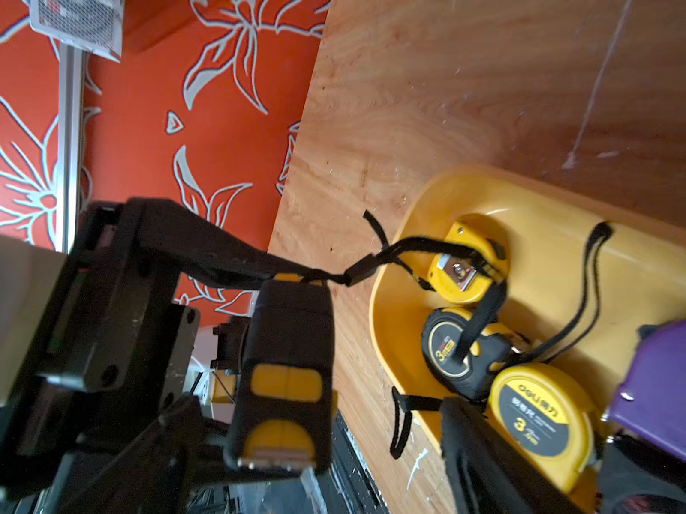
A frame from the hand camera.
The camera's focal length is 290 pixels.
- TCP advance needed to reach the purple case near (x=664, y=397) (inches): 1
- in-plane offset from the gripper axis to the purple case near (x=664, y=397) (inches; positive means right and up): [6, -1]
